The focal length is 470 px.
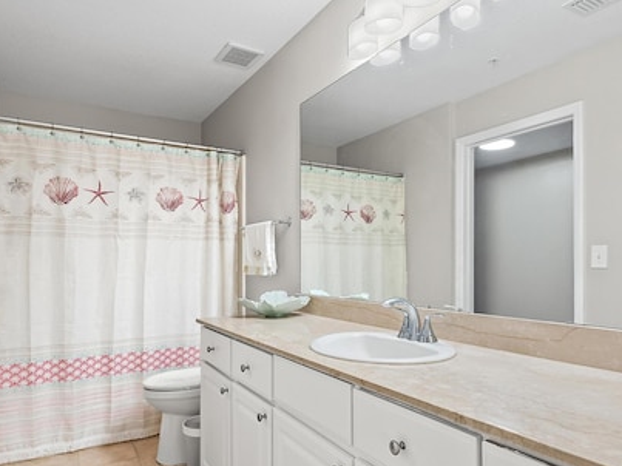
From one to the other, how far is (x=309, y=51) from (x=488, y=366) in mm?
1898

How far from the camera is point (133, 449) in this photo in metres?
2.64

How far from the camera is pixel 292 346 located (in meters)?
1.47

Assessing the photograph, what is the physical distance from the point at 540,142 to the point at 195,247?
7.29ft

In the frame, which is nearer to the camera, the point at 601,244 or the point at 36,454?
the point at 601,244

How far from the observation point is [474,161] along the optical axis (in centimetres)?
155

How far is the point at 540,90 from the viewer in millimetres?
1333

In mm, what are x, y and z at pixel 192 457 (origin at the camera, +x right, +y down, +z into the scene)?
(-576, 1096, 2231)

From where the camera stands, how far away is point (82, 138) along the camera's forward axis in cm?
277

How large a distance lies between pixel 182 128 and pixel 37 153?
58.9 inches

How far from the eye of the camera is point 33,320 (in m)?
2.58

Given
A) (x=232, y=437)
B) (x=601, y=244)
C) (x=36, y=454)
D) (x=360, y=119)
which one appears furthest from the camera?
(x=36, y=454)

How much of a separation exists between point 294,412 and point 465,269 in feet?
2.39

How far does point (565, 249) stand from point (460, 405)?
0.64 m

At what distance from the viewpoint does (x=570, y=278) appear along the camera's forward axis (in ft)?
4.03

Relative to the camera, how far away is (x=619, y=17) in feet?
3.74

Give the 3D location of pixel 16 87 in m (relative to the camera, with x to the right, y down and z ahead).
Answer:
(-1.97, -0.96, 3.31)

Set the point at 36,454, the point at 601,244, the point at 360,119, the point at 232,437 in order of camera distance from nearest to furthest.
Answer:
the point at 601,244 < the point at 232,437 < the point at 360,119 < the point at 36,454

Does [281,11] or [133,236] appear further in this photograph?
[133,236]

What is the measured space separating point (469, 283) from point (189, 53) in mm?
2144

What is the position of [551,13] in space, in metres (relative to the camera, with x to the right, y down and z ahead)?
(0.67, -0.60, 1.32)

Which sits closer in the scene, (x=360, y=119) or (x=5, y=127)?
(x=360, y=119)

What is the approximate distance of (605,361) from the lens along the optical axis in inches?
44.1
